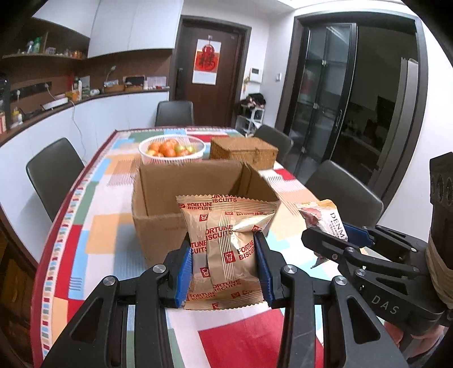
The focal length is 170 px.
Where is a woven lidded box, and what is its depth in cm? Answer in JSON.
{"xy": [243, 151], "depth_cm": 60.6}
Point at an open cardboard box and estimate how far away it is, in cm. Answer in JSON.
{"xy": [158, 223], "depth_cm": 21.4}
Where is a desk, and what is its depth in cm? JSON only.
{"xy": [93, 237], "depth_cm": 30.9}
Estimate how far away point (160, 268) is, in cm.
7.4
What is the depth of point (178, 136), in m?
0.72
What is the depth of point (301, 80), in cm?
148.1
